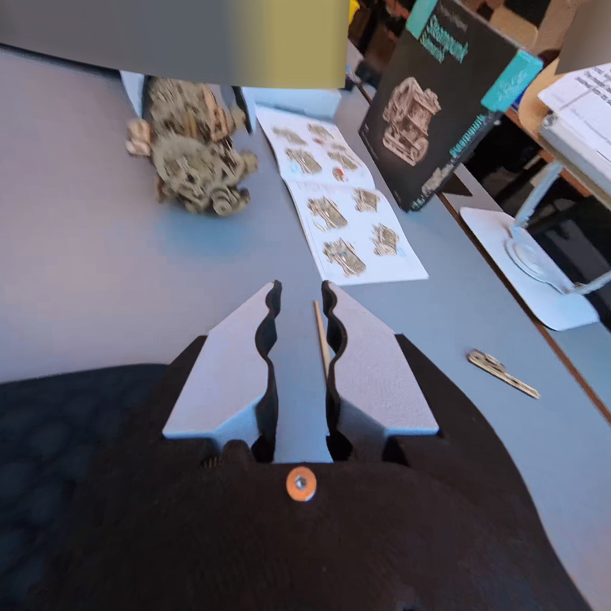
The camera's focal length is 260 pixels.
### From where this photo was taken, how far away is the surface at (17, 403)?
4.5 in.

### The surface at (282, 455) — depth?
6.2 in.

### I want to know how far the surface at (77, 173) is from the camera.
8.1 in.

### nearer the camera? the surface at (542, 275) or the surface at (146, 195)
The surface at (146, 195).

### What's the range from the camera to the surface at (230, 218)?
9.4 in.

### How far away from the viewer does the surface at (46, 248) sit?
6.7 in.

